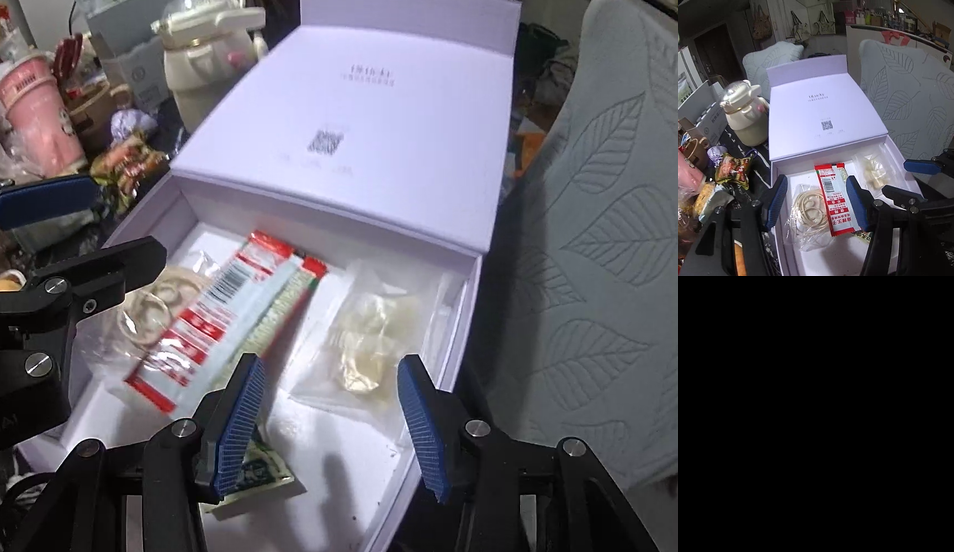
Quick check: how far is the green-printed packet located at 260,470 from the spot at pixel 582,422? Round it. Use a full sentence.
The distance of the green-printed packet located at 260,470 from the spot at pixel 582,422 is about 34 centimeters.
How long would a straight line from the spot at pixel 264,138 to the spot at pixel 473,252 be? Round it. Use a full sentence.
From the spot at pixel 264,138 to the spot at pixel 473,252 it is 15 centimeters.
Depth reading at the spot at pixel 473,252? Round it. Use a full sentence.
Along the camera's viewing axis, the spot at pixel 473,252 is 17 centimeters out.
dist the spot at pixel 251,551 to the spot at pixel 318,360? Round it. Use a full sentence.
Going straight from the spot at pixel 251,551 to the spot at pixel 318,360 covers 12 centimeters.
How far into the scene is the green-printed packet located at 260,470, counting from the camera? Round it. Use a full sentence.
The camera is separated from the green-printed packet located at 260,470 by 15 centimeters.
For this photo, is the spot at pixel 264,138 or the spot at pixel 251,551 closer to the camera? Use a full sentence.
Looking at the spot at pixel 264,138 and the spot at pixel 251,551, the camera sits closer to the spot at pixel 251,551.
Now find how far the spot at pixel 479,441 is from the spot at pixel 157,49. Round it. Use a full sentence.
Taking depth into account, the spot at pixel 157,49 and the spot at pixel 479,441 are 56 centimeters apart.
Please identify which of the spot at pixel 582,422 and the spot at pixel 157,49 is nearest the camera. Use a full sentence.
Of the spot at pixel 582,422 and the spot at pixel 157,49, the shallower in depth is the spot at pixel 582,422.
